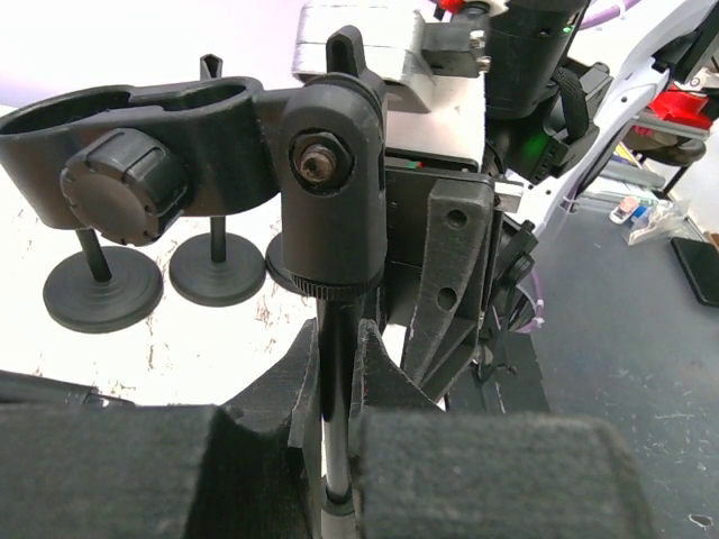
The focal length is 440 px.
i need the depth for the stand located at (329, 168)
Somewhere near 70 mm.

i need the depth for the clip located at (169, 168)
Somewhere near 75 mm.

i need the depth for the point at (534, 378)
Somewhere near 519 mm.

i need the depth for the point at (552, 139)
Somewhere near 260 mm.

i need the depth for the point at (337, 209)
Somewhere near 76 mm.

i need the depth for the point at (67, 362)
Somewhere near 411 mm.

